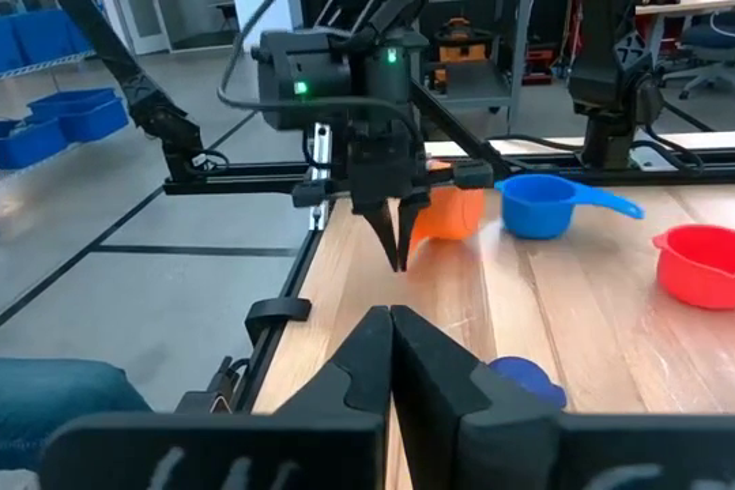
Q1. Lateral shift needed to align the end effector with the red measuring cup near (717, 260) (cm)?
A1. Right by 31.1 centimetres

Q2. Which way is the blue cup near (542, 198) from the fingertips, left or right, and how far (cm)?
A2. Right by 21.0 centimetres

Q3. Ignoring left-right and up-down, how far ahead of the fingers along the approach axis is the red measuring cup near (717, 260) (cm)?
A3. 25.3 centimetres

